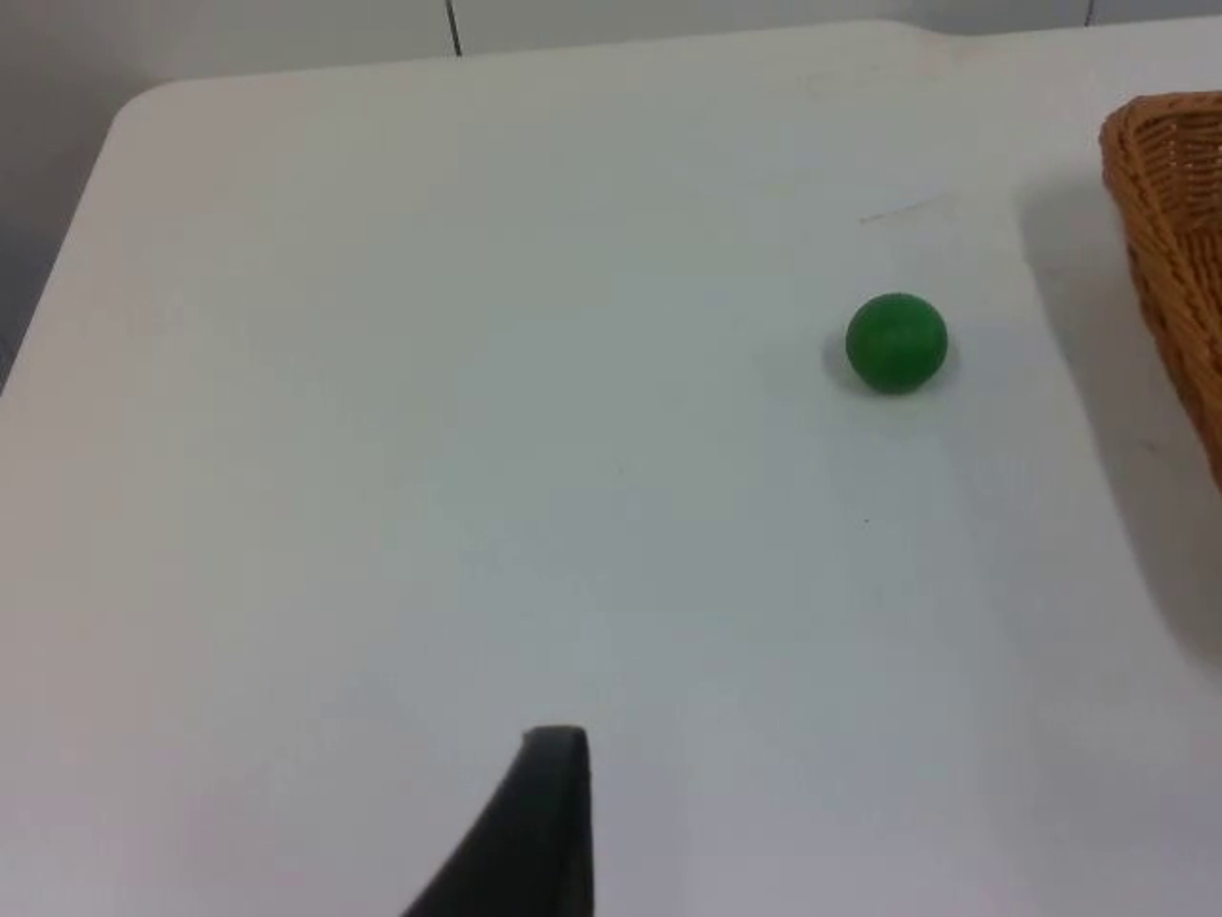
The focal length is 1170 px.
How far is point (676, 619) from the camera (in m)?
0.459
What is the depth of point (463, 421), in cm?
53.5
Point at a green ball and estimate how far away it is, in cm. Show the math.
Position in the image: (898, 344)
Edges: (860, 379), (933, 306)
Span in pixels = √((933 − 860)² + (379 − 306)²) = 103 px
True span ≈ 4.4 cm
Distance = focal length × true span ÷ span in pixels = 1170 × 4.4 ÷ 103 = 50.0 cm
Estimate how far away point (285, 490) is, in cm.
51.4
